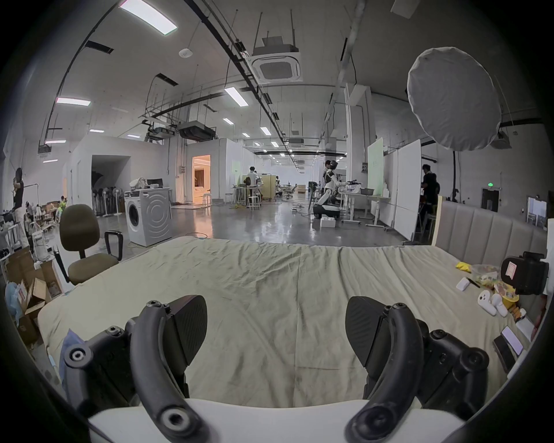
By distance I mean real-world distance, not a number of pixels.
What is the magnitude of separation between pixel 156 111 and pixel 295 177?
22.839 ft

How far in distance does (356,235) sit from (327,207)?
4.194ft

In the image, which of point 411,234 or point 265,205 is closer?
point 411,234

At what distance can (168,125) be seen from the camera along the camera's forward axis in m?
5.192

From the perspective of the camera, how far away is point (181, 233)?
302.3 cm

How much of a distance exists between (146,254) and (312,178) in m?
6.885

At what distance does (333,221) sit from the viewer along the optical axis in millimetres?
3371

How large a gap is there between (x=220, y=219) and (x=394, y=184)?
14.462ft

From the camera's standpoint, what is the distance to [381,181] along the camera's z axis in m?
3.261

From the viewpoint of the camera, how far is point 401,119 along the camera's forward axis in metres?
4.911

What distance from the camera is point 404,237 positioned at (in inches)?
102.98

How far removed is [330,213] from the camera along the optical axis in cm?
399.2

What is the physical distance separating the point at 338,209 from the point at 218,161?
18.052 ft

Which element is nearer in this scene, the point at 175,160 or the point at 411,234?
the point at 411,234

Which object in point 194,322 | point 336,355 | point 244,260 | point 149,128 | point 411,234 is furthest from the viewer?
point 149,128

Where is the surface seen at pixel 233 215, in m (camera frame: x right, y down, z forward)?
(-1.282, -0.197, 4.731)

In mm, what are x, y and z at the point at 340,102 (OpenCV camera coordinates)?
(2575, -4878, 5200)

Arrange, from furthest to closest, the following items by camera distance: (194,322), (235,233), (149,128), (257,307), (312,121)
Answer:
(312,121), (149,128), (235,233), (257,307), (194,322)

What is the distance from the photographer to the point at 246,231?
328.6cm

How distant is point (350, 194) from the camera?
3.849m

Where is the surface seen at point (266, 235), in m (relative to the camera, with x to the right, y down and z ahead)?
(-0.195, 0.243, 3.075)

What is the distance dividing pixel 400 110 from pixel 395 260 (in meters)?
7.979
